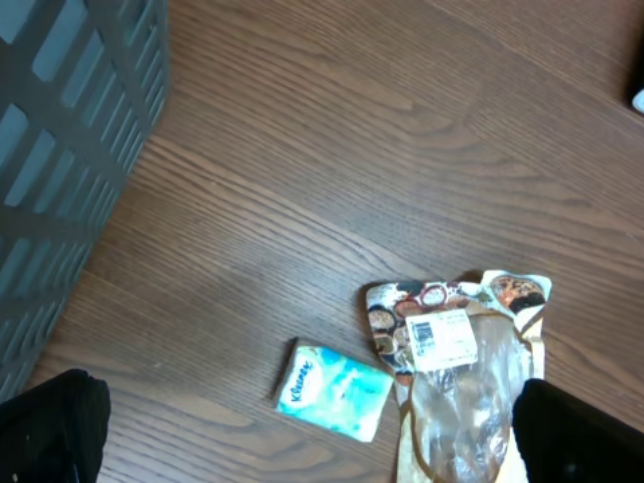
Operator: Align with the glossy teal tissue pack seen at 333,389: left or right? Tell me briefly.
Robot: Confirmed: right.
Operator: How far in front of the tool tip does the grey slatted basket seen at 23,81 sit along the gripper's pointing direction, ignoring sideways offset? Tell me briefly.
Robot: Around 6.2 cm forward.
Operator: By how much, and which way, is the grey slatted basket seen at 23,81 off to the side of the gripper? Tell me briefly.
Robot: Something like 8.1 cm to the left.
Operator: If we only count the gripper's forward direction, how far is the glossy teal tissue pack seen at 333,389 from the fingertips? Tell me briefly.
Robot: I'd say 16.1 cm.
